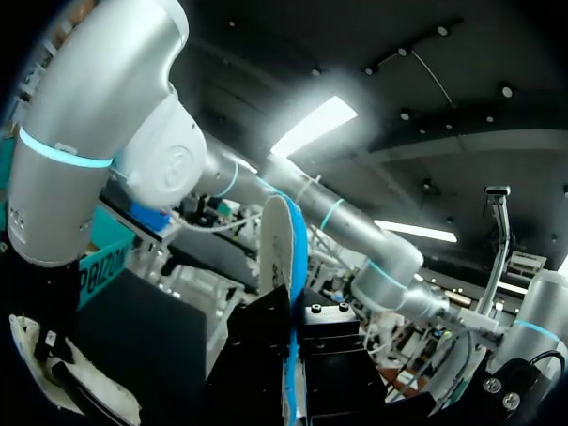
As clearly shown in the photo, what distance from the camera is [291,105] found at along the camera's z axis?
283.2 centimetres

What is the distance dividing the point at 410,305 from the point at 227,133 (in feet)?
17.01

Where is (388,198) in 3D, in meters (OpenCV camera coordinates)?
(2.170, -0.313, 3.740)

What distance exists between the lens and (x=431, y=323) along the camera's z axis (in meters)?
0.47

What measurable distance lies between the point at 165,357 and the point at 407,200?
13.368 ft

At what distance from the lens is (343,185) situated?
14.119ft

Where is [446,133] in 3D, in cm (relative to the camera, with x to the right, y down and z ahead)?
(177.9, -89.7, 151.2)

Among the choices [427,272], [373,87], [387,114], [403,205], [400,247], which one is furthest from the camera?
[427,272]

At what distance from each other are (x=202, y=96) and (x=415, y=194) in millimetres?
4867

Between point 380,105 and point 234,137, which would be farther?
point 234,137

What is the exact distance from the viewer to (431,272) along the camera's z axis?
4.33 meters

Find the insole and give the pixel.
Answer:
(279, 258)

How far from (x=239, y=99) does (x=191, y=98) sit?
1.48 metres

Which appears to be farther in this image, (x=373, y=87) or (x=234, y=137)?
(x=234, y=137)

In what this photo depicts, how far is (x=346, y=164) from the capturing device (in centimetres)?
331.1

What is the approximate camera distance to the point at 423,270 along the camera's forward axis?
4.53 metres

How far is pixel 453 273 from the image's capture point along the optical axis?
3.76 meters

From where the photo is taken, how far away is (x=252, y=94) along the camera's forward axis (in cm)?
297.0
